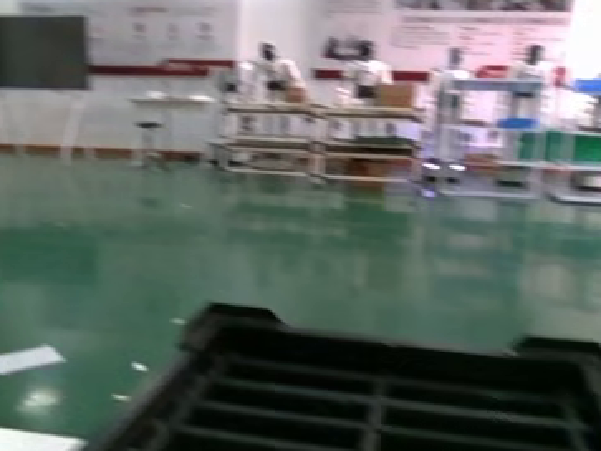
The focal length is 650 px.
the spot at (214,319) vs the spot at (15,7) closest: the spot at (214,319)
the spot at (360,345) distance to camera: 0.54m
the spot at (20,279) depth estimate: 3.56m
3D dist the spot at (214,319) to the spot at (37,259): 3.73m
